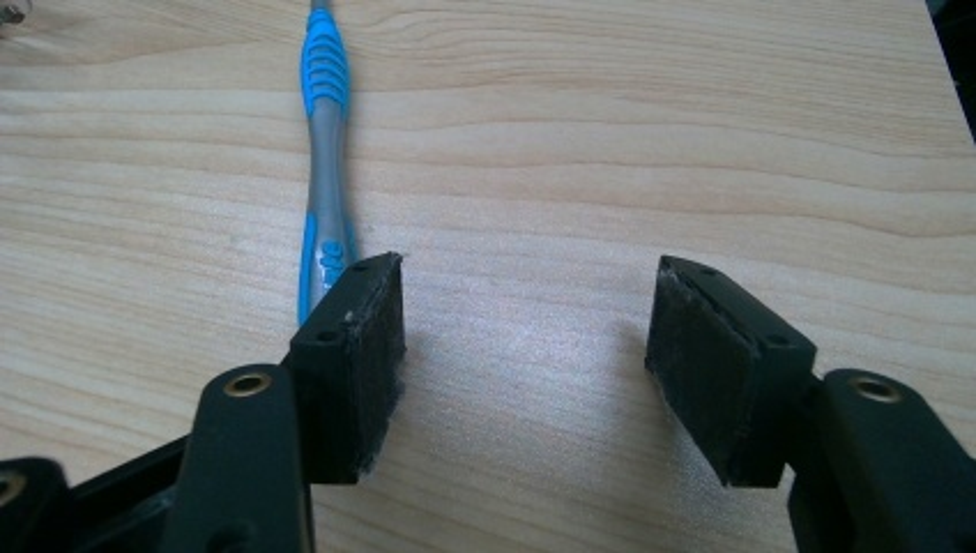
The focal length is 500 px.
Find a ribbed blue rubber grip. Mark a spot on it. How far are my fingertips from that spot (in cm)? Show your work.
Where the fingertips would meet: at (526, 305), depth ~ 11.2 cm
Ribbed blue rubber grip: at (323, 72), depth ~ 13.5 cm
Forward = object depth - fingertip depth = 13.5 - 11.2 = 2.3 cm
Right of the fingertips ~ -5.3 cm
Down from the fingertips ~ -6.2 cm
Distance = sqrt(forward**2 + right**2 + down**2) = sqrt(2.3**2 + (-5.3)**2 + (-6.2)**2) = 8.5 cm
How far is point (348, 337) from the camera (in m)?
0.07
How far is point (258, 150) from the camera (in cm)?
13.6
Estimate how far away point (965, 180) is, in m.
0.13
